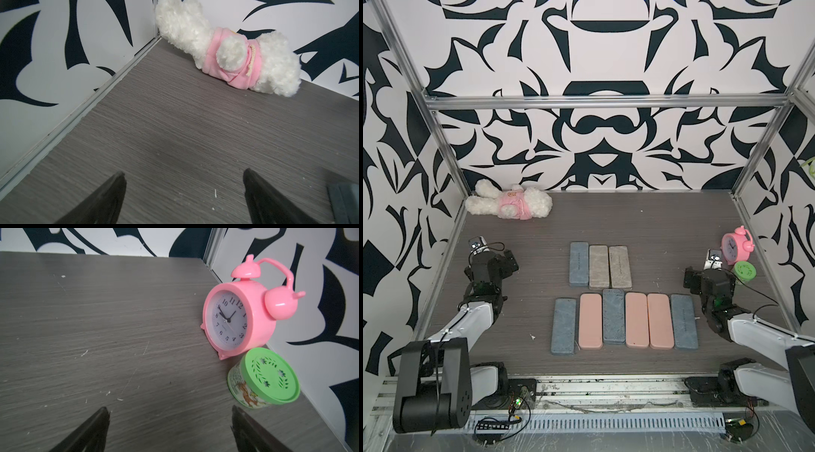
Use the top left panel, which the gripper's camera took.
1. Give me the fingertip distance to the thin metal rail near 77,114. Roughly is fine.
27 centimeters
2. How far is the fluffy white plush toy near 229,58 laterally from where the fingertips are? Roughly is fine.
9 centimeters right
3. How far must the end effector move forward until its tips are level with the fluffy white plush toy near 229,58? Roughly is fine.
20 centimeters
